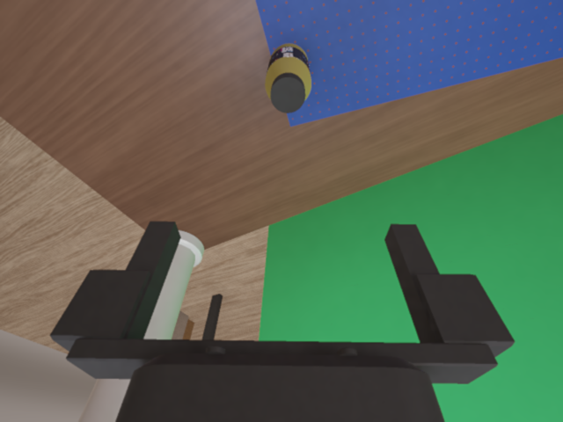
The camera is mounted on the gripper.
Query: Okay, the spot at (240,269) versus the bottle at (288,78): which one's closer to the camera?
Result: The bottle at (288,78).
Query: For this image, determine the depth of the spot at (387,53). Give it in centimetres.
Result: 28.7 cm.
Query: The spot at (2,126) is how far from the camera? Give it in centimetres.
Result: 138.5 cm.
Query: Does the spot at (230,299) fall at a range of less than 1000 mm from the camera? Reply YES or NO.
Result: NO.
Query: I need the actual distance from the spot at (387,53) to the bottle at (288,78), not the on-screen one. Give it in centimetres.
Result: 13.8 cm.
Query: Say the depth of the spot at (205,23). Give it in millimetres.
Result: 275 mm.
